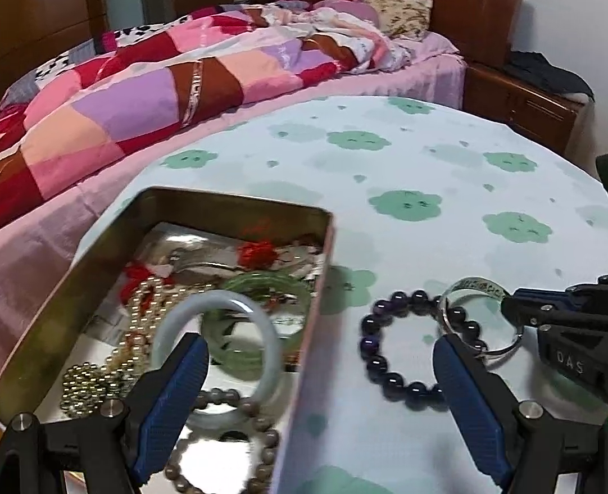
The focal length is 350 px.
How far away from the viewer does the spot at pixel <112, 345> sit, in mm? 182 millimeters
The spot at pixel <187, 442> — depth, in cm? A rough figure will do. 15 centimeters
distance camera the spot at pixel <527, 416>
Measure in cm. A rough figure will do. 6 centimeters
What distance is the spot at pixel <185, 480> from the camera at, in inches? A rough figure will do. 5 inches
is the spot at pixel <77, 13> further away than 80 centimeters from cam Yes
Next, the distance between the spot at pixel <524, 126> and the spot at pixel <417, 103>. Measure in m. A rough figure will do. 1.04 meters
